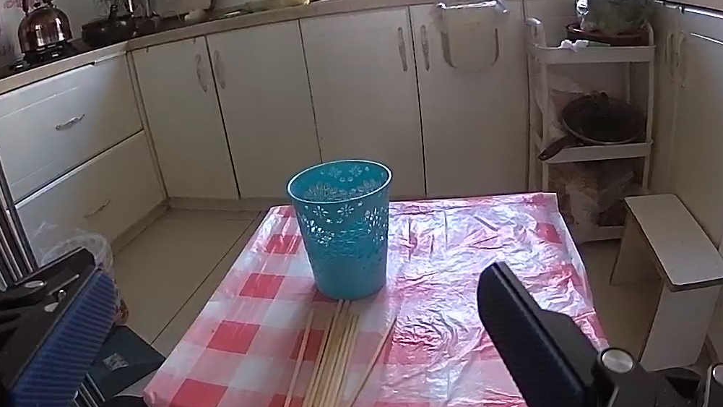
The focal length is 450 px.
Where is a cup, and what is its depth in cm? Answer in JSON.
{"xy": [342, 230], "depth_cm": 53.2}
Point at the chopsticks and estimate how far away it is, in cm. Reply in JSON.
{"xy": [333, 368], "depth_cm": 45.7}
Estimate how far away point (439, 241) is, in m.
0.668
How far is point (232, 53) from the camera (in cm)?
159.3
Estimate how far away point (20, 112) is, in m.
1.221
